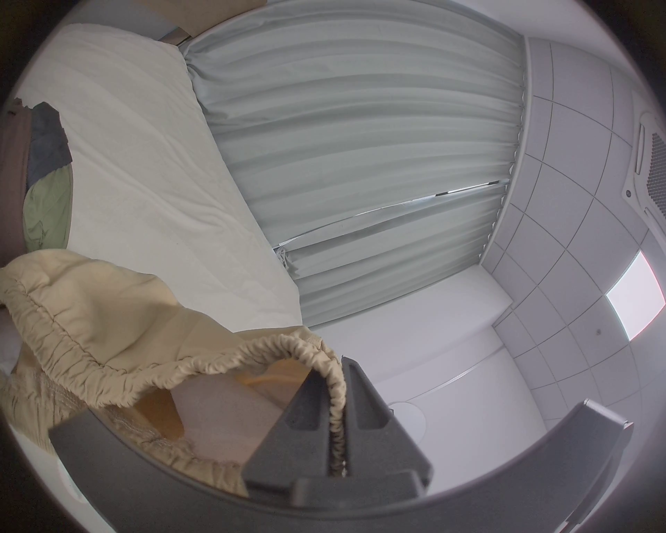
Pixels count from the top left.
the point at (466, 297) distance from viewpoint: 2.095 metres.
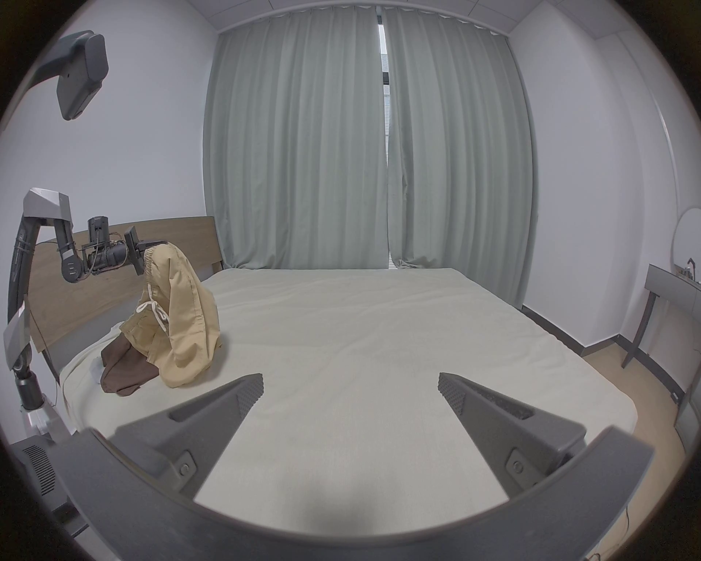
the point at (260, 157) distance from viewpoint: 1.226 metres.
